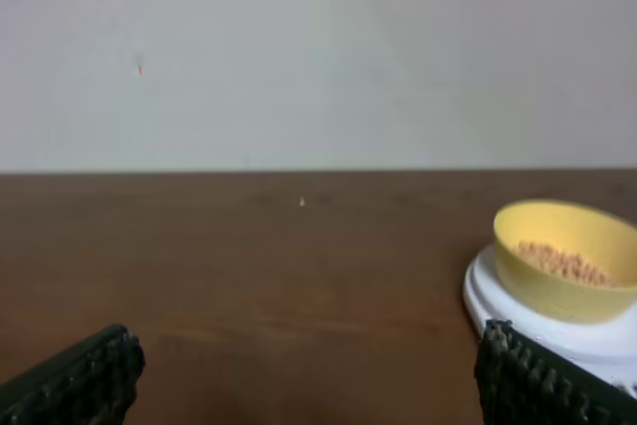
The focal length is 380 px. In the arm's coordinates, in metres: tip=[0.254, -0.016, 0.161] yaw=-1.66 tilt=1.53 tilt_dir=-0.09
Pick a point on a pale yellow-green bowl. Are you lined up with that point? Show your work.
Pale yellow-green bowl: at (579, 260)
Where the gripper would land if lowered straight down: below the image
Gap right in the image: about 0.236 m
Gap up in the image: about 0.207 m
Image right, in the arm's axes = (cos(yaw), sin(yaw)) = (cos(-1.66), sin(-1.66)) = (-0.089, -0.996)
Image up, in the arm's axes = (-sin(yaw), cos(yaw)) = (0.996, -0.089)
Move = gap right * image right + gap up * image up = 0.236 * (-0.089, -0.996) + 0.207 * (0.996, -0.089) = (0.185, -0.253) m
Target = tip + move = (0.254, -0.016) + (0.185, -0.253) = (0.439, -0.269) m
Distance to move = sqrt(0.185^2 + (-0.253)^2) = 0.313 m
Lined up (within 0.02 m)? 0.313 >= 0.02, so no
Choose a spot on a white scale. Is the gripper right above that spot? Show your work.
White scale: at (628, 347)
Where the gripper would land if lowered straight down: below the image
Gap right in the image: about 0.229 m
Gap up in the image: about 0.127 m
Image right, in the arm's axes = (cos(yaw), sin(yaw)) = (cos(-1.66), sin(-1.66)) = (-0.089, -0.996)
Image up, in the arm's axes = (-sin(yaw), cos(yaw)) = (0.996, -0.089)
Move = gap right * image right + gap up * image up = 0.229 * (-0.089, -0.996) + 0.127 * (0.996, -0.089) = (0.106, -0.239) m
Target = tip + move = (0.254, -0.016) + (0.106, -0.239) = (0.360, -0.255) m
Distance to move = sqrt(0.106^2 + (-0.239)^2) = 0.261 m
Lined up (within 0.02 m)? 0.261 >= 0.02, so no
